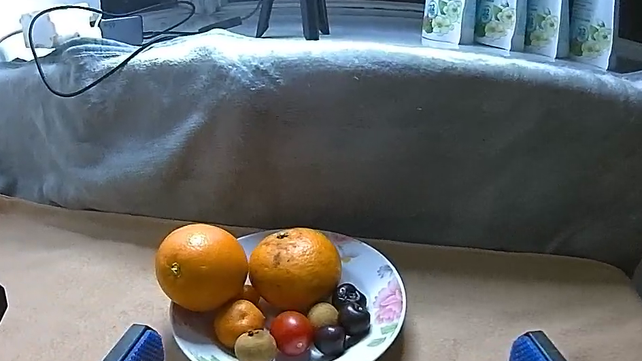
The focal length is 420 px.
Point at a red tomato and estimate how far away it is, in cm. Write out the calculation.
Pixel: (290, 328)
Edges: (282, 312), (303, 353)
Size in pixels = sqrt((303 - 282)**2 + (353 - 312)**2) = 46 px
True size ~ 3.2 cm
Depth = focal length * true size / size in pixels = 420 * 3.2 / 46 = 29.2 cm
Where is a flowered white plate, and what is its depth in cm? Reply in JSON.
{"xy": [366, 266], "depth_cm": 34.6}
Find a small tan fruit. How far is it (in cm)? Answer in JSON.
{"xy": [256, 349], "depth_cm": 25.9}
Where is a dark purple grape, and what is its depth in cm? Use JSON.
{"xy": [328, 336], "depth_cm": 27.7}
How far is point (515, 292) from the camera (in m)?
0.34
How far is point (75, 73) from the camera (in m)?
0.36
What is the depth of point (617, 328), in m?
0.29
